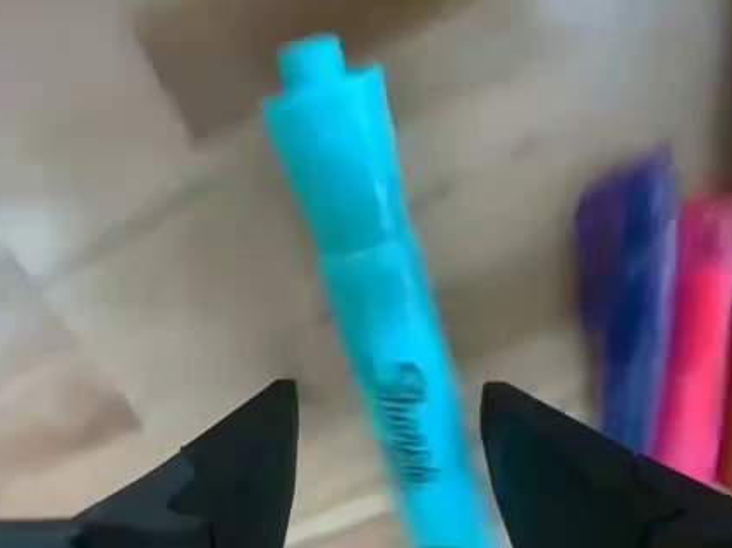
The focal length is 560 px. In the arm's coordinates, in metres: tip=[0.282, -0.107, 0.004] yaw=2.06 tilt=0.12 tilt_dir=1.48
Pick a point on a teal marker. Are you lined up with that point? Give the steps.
Teal marker: pixel (372, 327)
Spot straight below the gripper: (400, 410)
Gap right in the image ≈ -0.007 m
Gap up in the image ≈ 0.024 m
Image right, in the arm's axes = (cos(yaw), sin(yaw)) = (cos(2.06), sin(2.06)) = (-0.470, 0.883)
Image up, in the arm's axes = (-sin(yaw), cos(yaw)) = (-0.883, -0.470)
Move = gap right · image right + gap up · image up = -0.007 · (-0.470, 0.883) + 0.024 · (-0.883, -0.470) = (-0.018, -0.017) m
Goal = tip + move = (0.282, -0.107) + (-0.018, -0.017) = (0.264, -0.124) m
Length of the move = √((-0.018)² + (-0.017)²) = 0.025 m
Lined up (within 0.02 m)? 0.025 ≥ 0.02, so no
